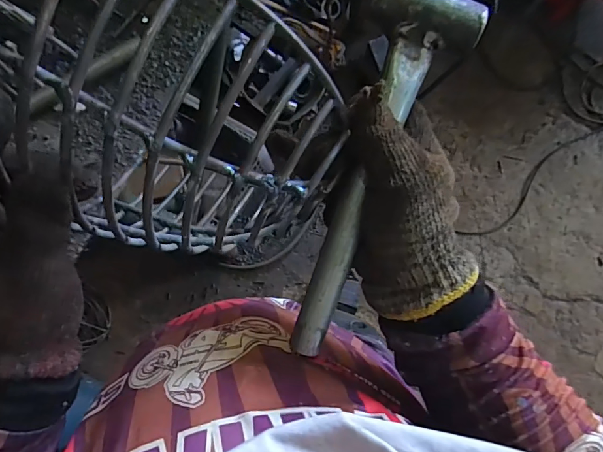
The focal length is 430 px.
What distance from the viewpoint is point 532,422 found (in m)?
0.279

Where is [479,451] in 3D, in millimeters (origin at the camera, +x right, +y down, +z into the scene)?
(86, 109, 205)

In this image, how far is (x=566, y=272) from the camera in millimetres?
1260

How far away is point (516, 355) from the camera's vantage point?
28.6 cm

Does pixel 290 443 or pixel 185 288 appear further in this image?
pixel 185 288

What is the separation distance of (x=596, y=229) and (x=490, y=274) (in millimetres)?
327

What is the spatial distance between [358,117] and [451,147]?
1.162 m

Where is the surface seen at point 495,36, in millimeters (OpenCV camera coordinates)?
(590, -577, 1358)

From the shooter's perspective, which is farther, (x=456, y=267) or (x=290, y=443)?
(x=456, y=267)

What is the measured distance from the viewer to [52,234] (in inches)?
8.55

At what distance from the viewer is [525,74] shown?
52.72 inches

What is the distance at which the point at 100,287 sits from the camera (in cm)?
131.0

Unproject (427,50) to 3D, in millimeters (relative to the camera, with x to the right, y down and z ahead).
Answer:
(76, -106, 267)

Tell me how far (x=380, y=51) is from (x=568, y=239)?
0.770 metres

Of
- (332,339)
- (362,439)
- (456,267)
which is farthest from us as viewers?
(332,339)

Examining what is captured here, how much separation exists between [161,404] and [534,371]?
25.3 cm

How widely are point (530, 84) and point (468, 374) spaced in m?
1.307

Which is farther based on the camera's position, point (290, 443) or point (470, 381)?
point (470, 381)

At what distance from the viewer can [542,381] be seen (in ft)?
0.942

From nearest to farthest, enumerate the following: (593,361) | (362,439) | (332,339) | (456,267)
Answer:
(362,439) → (456,267) → (332,339) → (593,361)

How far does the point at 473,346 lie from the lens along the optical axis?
0.274 m

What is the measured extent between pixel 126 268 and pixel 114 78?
1.001m

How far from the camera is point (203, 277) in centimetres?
131.6
